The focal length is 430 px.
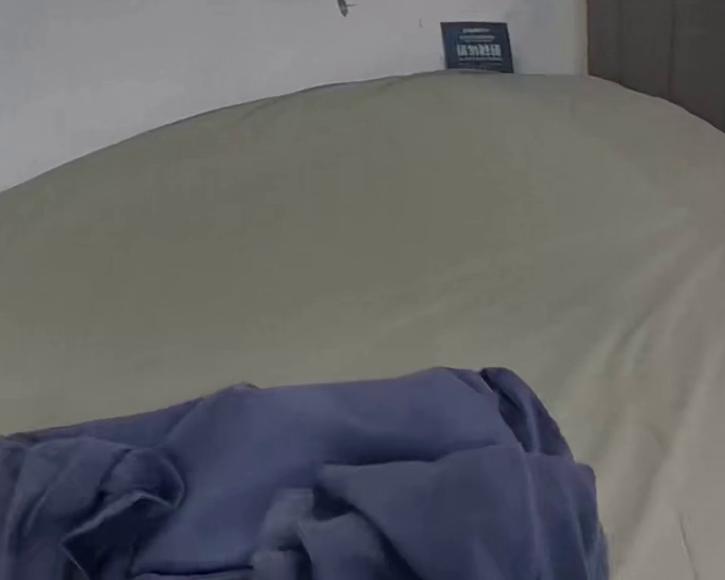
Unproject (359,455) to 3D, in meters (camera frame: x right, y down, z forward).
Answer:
(0.000, 0.062, 0.157)

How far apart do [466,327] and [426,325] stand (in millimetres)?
27

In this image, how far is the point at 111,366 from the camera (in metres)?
0.279

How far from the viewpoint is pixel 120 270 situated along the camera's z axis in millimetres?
387

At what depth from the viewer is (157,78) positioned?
0.918 meters

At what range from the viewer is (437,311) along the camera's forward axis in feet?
0.977

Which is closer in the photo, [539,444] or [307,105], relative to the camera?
[539,444]

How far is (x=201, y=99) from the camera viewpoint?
97.5 cm

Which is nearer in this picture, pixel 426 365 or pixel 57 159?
pixel 426 365

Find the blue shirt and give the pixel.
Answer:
[260, 526]

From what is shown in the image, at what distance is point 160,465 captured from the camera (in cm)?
16.5

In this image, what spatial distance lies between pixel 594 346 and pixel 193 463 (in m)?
0.253

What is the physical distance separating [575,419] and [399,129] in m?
0.480

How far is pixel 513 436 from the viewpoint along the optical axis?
0.175 m

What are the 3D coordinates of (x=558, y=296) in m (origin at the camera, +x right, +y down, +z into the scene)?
(0.143, -0.002, 0.306)

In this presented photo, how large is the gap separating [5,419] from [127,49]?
0.961 meters

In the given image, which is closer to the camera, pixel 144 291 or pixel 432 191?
pixel 144 291

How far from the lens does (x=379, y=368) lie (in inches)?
10.28
